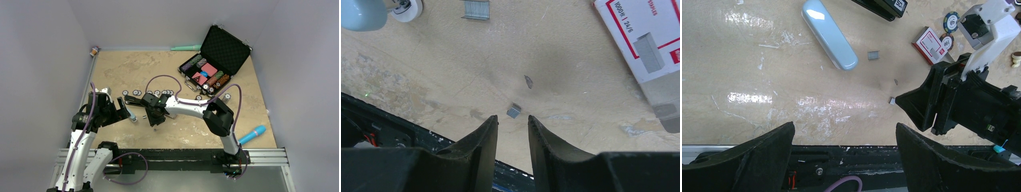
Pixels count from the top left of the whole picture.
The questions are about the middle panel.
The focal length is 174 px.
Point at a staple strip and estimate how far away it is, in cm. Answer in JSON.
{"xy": [476, 10], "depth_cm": 13.2}
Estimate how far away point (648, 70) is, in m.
0.116
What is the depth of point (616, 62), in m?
0.133
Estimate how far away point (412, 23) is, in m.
0.151
